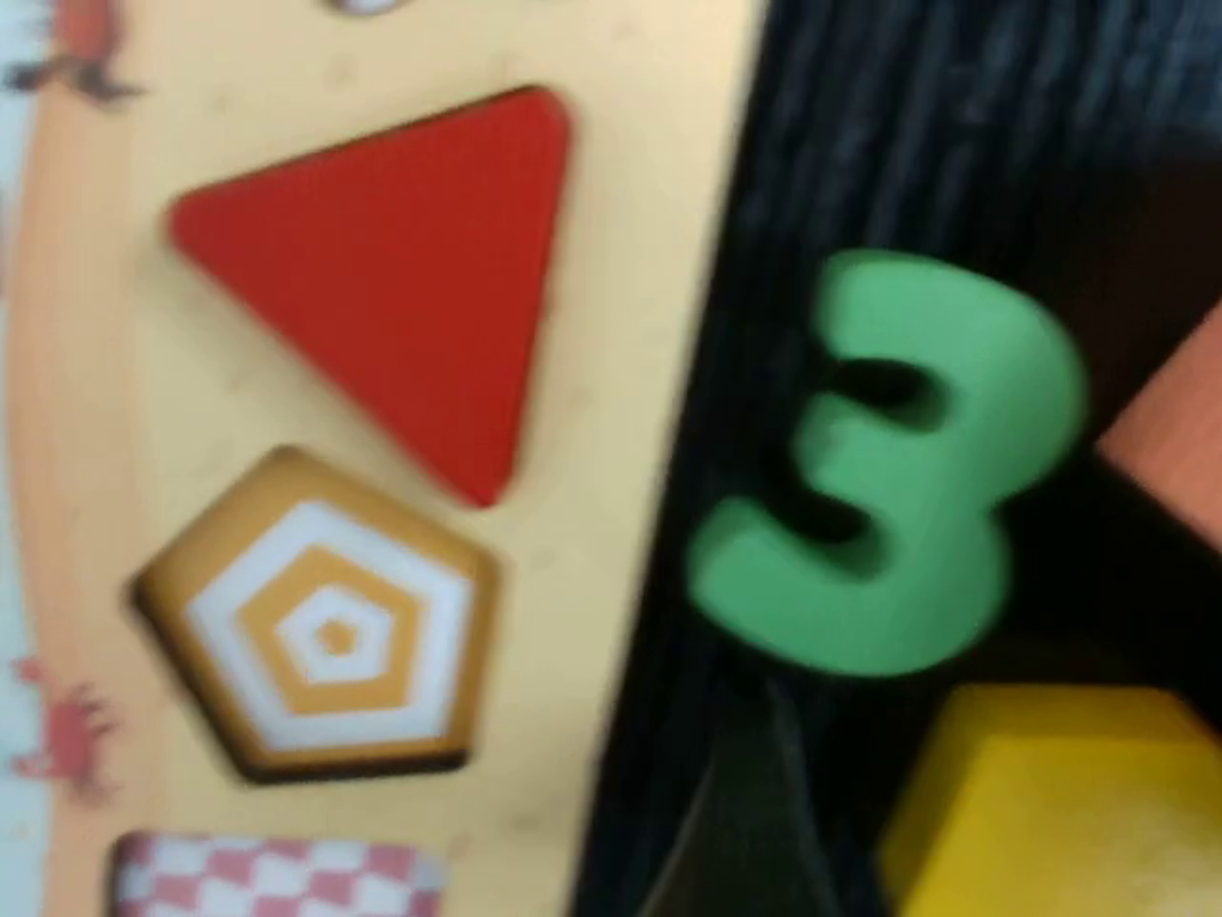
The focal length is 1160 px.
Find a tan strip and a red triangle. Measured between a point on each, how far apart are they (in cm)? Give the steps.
Tan strip: at (632, 287), depth ≈ 9.8 cm
Red triangle: at (401, 266), depth ≈ 9.4 cm
Offset across the image ≈ 1.9 cm
Depth offset = 9.8 - 9.4 = 0.4 cm
Total distance = sqrt(offset across the image^2 + depth offset^2) = sqrt(1.9^2 + 0.4^2) = 1.9 cm
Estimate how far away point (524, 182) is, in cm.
9.2
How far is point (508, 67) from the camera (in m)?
0.094
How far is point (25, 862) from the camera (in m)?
0.114
